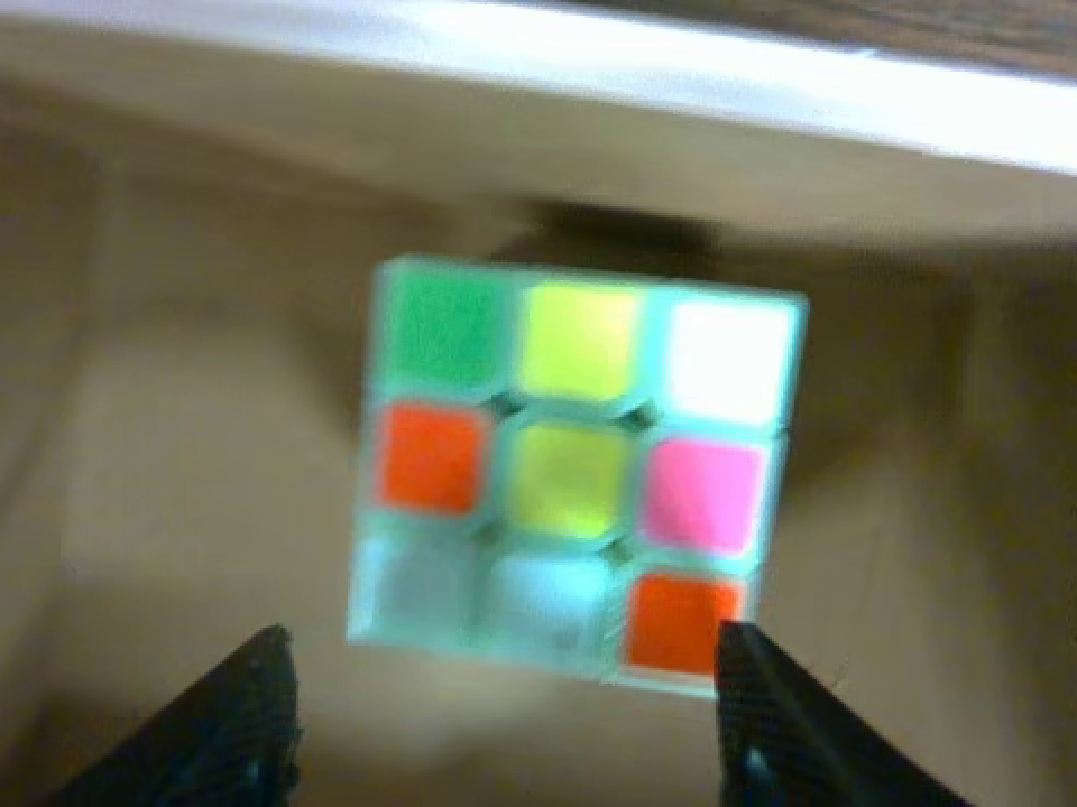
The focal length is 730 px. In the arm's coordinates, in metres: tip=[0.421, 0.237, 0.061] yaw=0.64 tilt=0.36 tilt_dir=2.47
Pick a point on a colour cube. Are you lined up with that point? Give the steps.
Colour cube: pixel (577, 391)
Going straight down, the gripper lands at: (490, 640)
Offset right in the picture: about 0.012 m
Offset up in the picture: about 0.036 m
Picture right, in the arm's axes = (cos(yaw), sin(yaw)) = (cos(0.64), sin(0.64)) = (0.802, 0.597)
Picture up, in the arm's axes = (-sin(yaw), cos(yaw)) = (-0.597, 0.802)
Move = offset right * picture right + offset up * picture up = 0.012 * (0.802, 0.597) + 0.036 * (-0.597, 0.802) = (-0.012, 0.036) m
Target = tip + move = (0.421, 0.237) + (-0.012, 0.036) = (0.409, 0.273) m
Length of the move = sqrt((-0.012)^2 + 0.036^2) = 0.038 m
Lined up (within 0.02 m)? 0.038 >= 0.02, so no
